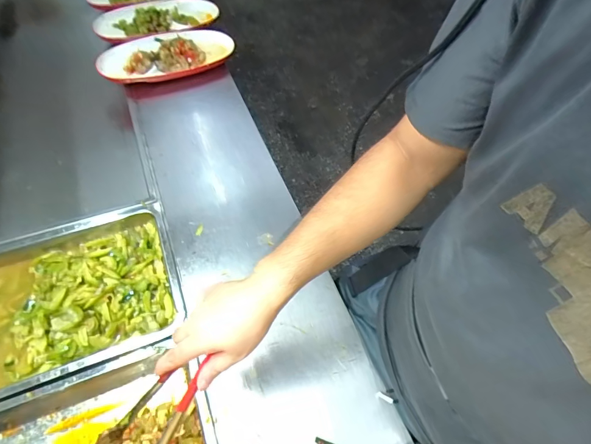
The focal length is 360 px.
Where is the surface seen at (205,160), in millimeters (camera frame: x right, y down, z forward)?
(-191, -131, 756)

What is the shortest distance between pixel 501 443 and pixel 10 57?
1.385 metres

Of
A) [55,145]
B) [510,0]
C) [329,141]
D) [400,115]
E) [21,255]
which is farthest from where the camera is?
[400,115]

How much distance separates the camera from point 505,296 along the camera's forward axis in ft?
0.876

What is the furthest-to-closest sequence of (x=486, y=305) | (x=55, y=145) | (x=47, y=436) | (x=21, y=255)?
(x=55, y=145) → (x=21, y=255) → (x=47, y=436) → (x=486, y=305)

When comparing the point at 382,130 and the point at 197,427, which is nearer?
the point at 197,427

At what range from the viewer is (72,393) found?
1.691 ft

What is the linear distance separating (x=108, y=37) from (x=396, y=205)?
34.73 inches

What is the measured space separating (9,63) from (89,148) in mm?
532

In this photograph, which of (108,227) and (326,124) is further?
(326,124)

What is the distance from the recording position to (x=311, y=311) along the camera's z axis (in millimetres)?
587

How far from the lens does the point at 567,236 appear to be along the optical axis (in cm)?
22.0

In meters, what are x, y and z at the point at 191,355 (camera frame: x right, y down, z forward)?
(-0.112, 0.143, 0.384)

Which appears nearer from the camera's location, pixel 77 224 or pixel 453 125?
pixel 453 125

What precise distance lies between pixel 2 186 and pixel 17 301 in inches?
11.73

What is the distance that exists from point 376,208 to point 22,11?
1.232 meters

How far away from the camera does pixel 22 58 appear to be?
102.6cm

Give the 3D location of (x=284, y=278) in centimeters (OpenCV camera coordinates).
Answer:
(-1.1, 5.9, 37.5)

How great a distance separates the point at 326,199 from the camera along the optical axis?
40.3 cm

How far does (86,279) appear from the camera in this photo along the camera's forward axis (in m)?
0.593

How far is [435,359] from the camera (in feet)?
1.198

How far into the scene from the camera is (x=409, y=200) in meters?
0.402

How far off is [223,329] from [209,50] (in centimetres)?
76.3
